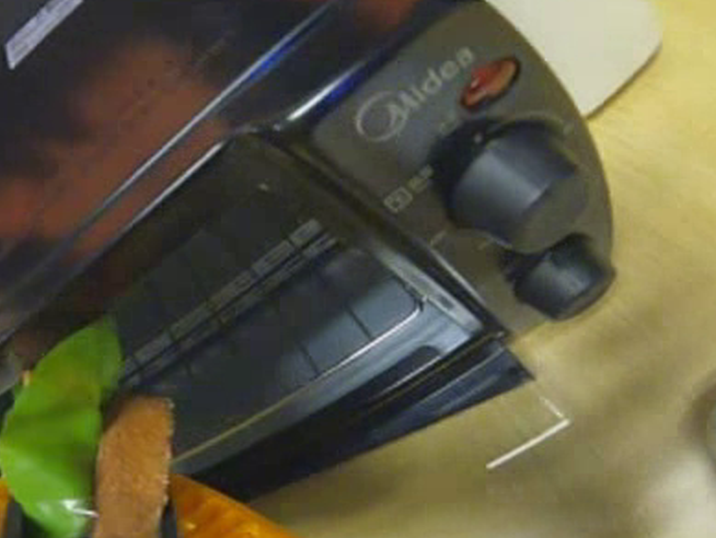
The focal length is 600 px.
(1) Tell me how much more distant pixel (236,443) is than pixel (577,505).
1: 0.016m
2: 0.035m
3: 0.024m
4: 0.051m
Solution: 4
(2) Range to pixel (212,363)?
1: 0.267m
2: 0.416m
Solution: 1
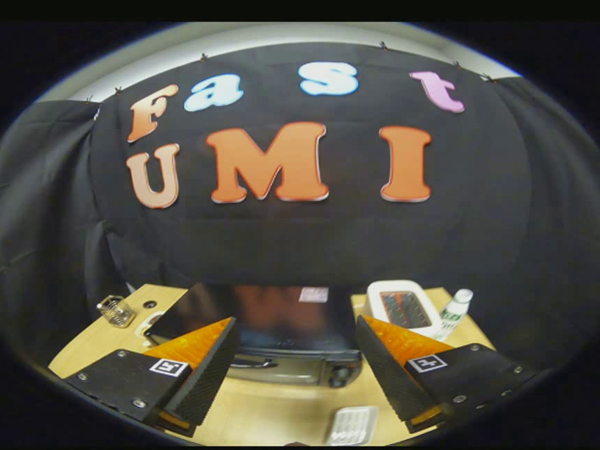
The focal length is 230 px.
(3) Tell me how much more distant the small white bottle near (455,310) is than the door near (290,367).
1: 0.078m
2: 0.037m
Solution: 1
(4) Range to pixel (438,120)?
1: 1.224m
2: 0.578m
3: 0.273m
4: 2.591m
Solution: 2
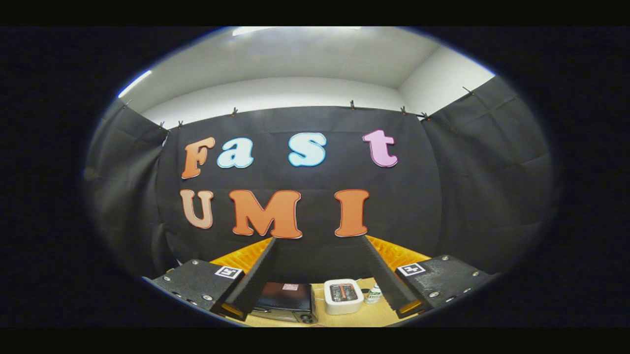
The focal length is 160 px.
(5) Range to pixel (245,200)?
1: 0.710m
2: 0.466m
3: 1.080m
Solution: 1
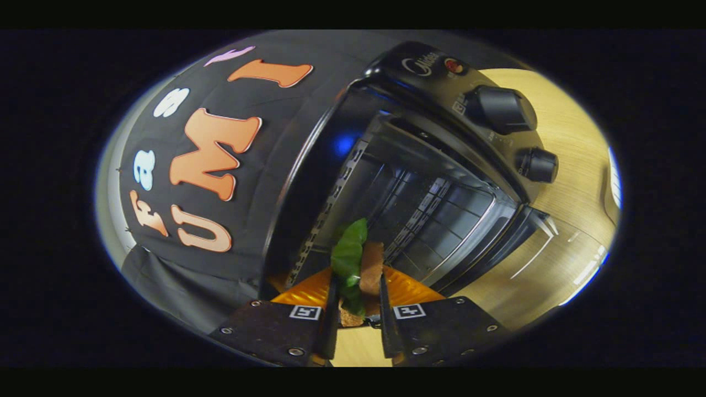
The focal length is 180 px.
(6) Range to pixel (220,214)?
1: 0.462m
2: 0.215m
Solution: 1
